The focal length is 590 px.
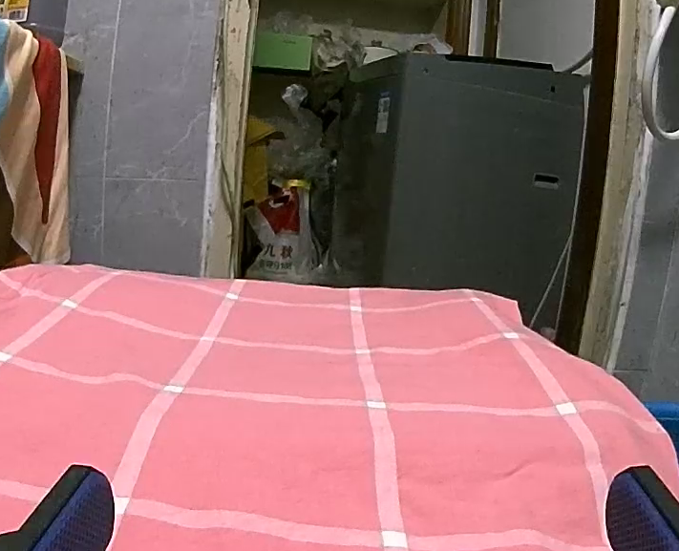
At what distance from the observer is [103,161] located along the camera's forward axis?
0.823 meters

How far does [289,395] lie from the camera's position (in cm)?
30.6

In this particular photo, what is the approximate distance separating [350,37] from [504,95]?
3.241 ft

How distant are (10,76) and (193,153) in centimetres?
37.0

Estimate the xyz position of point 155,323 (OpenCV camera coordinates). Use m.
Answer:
(-0.132, 0.033, 0.404)

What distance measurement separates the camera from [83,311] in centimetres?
38.9

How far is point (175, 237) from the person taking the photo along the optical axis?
0.873 metres

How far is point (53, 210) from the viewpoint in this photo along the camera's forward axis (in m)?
0.667

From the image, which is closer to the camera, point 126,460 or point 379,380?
point 126,460

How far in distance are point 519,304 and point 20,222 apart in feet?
3.791

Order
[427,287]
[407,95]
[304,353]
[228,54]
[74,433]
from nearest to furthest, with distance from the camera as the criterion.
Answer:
[74,433] < [304,353] < [228,54] < [407,95] < [427,287]

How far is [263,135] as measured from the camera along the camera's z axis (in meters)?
1.766

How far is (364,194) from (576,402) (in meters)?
1.194

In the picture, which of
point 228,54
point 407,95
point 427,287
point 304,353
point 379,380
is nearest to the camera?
point 379,380

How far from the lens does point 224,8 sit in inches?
31.91

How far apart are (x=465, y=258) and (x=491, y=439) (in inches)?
43.52

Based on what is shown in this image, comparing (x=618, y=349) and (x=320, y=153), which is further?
(x=320, y=153)

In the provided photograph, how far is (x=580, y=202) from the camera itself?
1.112m

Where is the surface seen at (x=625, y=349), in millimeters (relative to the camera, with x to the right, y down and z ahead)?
(560, 140, 1050)

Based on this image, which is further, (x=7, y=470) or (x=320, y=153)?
(x=320, y=153)

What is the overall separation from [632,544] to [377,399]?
0.221m

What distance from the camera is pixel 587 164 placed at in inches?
42.62

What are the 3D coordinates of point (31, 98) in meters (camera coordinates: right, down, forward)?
(-0.340, -0.198, 0.565)
